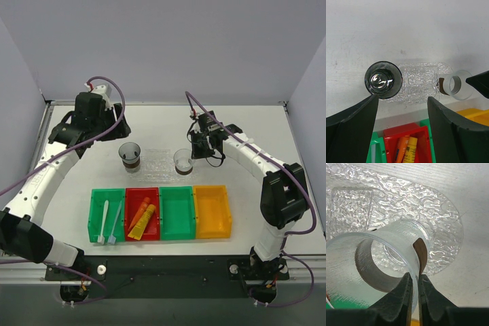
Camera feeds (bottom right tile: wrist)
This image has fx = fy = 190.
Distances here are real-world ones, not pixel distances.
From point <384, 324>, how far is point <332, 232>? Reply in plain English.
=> About 24.7 centimeters apart.
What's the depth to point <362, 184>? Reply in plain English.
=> Maybe 23.8 centimeters.
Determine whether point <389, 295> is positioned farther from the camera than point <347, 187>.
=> no
